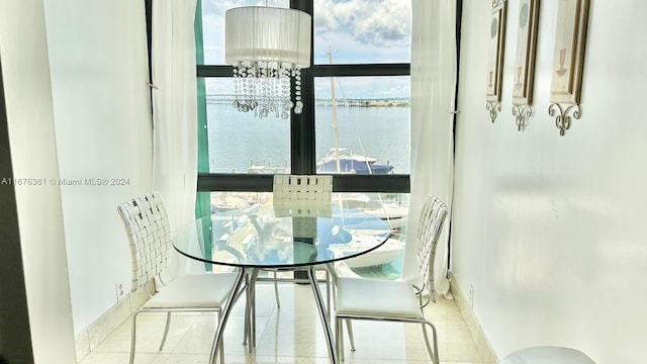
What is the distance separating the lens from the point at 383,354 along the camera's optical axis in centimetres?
260

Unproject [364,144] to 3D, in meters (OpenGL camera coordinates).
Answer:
(0.31, 0.29, -3.42)

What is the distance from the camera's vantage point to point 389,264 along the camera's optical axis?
139 inches

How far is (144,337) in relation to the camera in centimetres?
281

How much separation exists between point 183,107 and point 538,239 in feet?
8.17

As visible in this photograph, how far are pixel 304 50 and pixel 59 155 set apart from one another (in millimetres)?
1395

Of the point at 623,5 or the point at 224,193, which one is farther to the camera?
the point at 224,193

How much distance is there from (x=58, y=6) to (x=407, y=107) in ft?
7.45

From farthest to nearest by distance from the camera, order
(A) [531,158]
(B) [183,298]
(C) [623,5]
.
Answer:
(B) [183,298] → (A) [531,158] → (C) [623,5]

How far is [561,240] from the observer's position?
61.7 inches

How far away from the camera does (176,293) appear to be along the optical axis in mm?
2287

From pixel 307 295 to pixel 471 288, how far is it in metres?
1.21

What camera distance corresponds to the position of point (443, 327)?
2922 millimetres

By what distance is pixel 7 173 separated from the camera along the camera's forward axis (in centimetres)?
146

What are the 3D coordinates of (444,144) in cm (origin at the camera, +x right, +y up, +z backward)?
(84, 26, -315)

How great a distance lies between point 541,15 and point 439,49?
1315mm

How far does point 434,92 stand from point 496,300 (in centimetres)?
147

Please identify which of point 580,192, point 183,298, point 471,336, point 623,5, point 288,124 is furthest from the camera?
point 288,124

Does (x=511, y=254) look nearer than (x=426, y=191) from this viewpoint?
Yes

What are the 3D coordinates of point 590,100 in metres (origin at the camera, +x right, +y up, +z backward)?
(0.82, 0.25, -1.38)

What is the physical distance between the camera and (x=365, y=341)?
275cm

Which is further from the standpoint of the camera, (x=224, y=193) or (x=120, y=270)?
(x=224, y=193)

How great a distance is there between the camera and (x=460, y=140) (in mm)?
3131
